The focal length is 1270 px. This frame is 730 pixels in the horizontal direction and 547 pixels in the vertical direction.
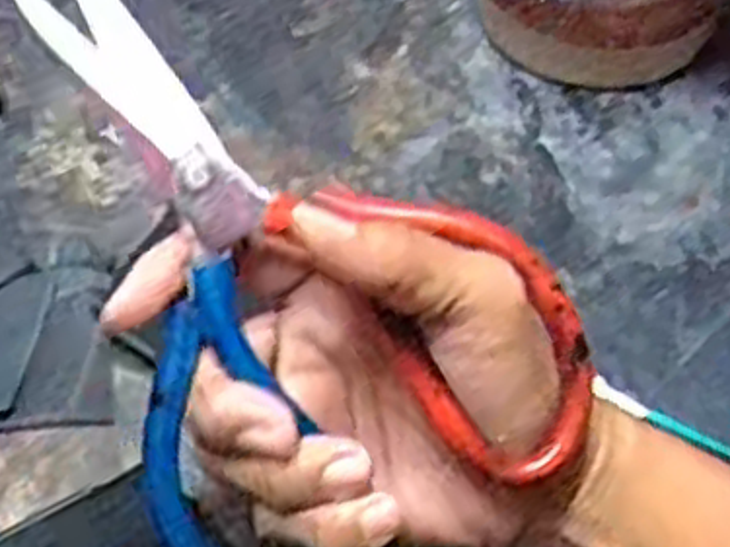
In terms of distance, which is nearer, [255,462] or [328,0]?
[255,462]

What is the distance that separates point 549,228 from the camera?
1.624 ft

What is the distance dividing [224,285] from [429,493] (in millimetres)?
85

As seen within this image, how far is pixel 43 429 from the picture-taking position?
435 millimetres

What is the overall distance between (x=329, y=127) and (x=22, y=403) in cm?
16.8

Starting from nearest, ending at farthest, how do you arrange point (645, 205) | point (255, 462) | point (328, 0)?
1. point (255, 462)
2. point (645, 205)
3. point (328, 0)

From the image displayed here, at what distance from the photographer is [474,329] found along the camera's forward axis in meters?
0.33

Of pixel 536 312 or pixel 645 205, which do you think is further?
pixel 645 205

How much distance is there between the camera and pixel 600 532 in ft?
1.17

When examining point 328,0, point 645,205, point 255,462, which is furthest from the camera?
point 328,0

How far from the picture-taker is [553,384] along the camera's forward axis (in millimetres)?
343

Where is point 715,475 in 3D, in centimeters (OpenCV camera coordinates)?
(9.8, 5.6, 35.4)

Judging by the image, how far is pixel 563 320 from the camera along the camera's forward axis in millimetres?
342

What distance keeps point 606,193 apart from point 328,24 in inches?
5.97

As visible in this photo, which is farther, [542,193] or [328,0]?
[328,0]

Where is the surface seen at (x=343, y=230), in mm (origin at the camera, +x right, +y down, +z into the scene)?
(-5, -11, 314)

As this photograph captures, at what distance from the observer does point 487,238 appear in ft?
1.10

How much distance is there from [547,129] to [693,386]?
0.438 ft

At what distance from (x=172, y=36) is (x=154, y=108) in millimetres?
232

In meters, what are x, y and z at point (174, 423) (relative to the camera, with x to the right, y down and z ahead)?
(-0.050, 0.039, 0.337)

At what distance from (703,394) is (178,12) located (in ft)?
0.95

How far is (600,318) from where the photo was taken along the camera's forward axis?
1.537ft

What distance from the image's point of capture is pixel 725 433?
436 millimetres
